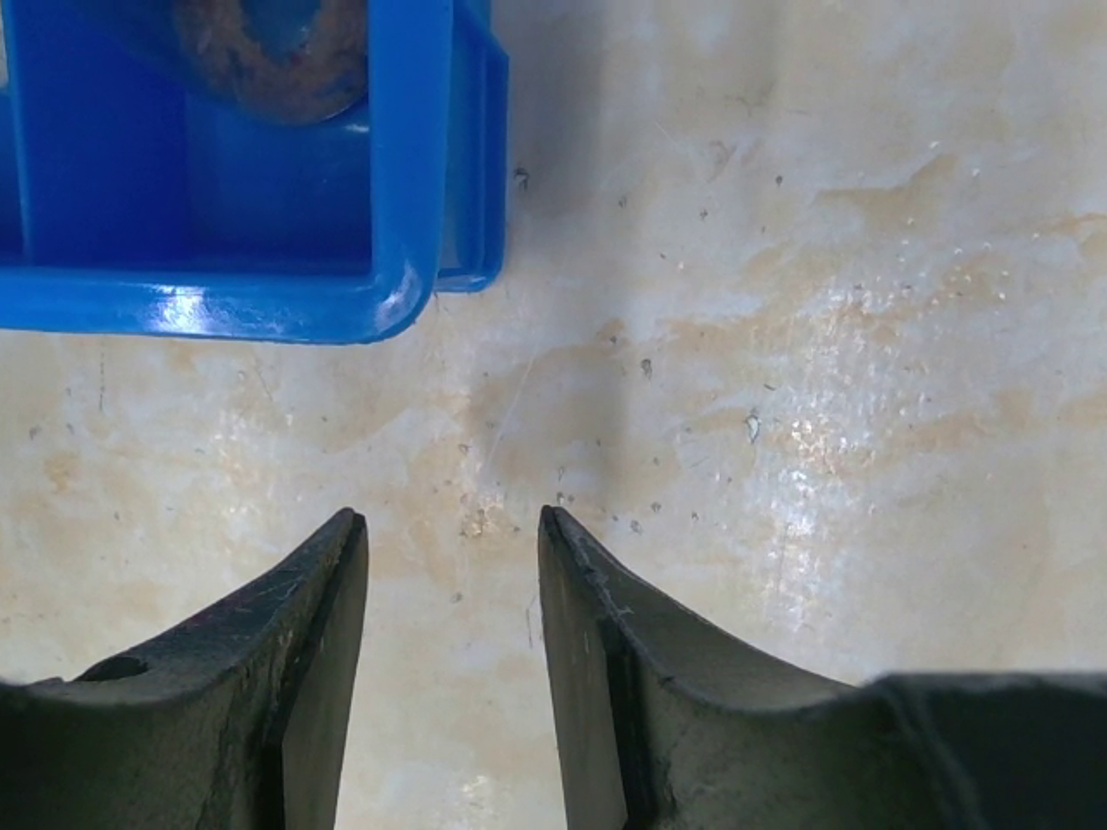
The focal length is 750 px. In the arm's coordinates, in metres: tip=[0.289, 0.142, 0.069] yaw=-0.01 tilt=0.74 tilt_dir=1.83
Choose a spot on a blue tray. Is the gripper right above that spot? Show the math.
Blue tray: pixel (82, 203)
Going straight down, the gripper lands at: (504, 463)
Offset right in the picture ≈ -0.084 m
Offset up in the picture ≈ 0.063 m
Picture right, in the arm's axes = (cos(yaw), sin(yaw)) = (cos(-0.01), sin(-0.01)) = (1.000, -0.010)
Picture up, in the arm's axes = (-sin(yaw), cos(yaw)) = (0.010, 1.000)
Move = offset right × picture right + offset up × picture up = -0.084 × (1.000, -0.010) + 0.063 × (0.010, 1.000) = (-0.083, 0.064) m
Target = tip + move = (0.289, 0.142) + (-0.083, 0.064) = (0.206, 0.206) m
Length of the move = √((-0.083)² + 0.064²) = 0.105 m
Lined up (within 0.02 m)? 0.105 ≥ 0.02, so no
